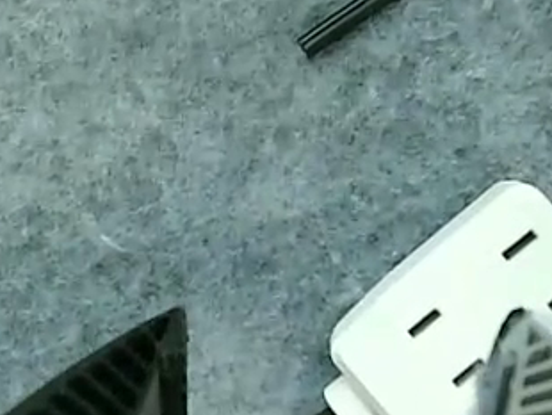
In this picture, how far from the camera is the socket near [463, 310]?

From the lens, the socket near [463, 310] is about 0.144 m away.

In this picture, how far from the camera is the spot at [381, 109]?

From the lens, the spot at [381, 109] is about 0.166 m away.

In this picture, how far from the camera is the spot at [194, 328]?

From the lens, the spot at [194, 328] is about 0.166 m away.

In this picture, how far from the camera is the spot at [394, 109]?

From the lens, the spot at [394, 109] is about 0.166 m away.

